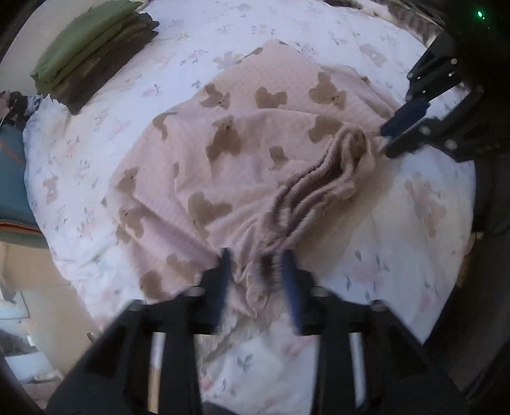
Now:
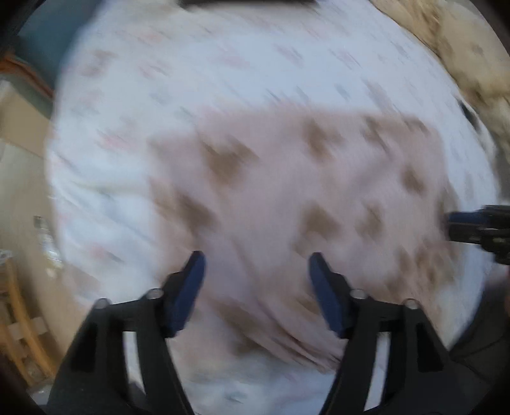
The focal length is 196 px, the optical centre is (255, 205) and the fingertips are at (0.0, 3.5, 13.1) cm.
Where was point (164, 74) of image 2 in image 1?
[89, 167]
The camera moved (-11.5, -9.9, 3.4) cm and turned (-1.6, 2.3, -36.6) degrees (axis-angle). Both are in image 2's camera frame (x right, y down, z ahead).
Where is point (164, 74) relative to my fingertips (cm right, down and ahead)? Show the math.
In image 1: (89, 167)
Lens distortion: too large to triangulate
Depth: about 18.2 cm
Right of the camera: about -11.3 cm
Down from the camera: about -16.2 cm
Offset = (right, down, depth) - fingertips = (-11.3, -16.2, 18.2) - (0.0, 3.5, 13.1) = (-11.3, -19.7, 5.1) cm
Would the fingertips close on that exact spot? no
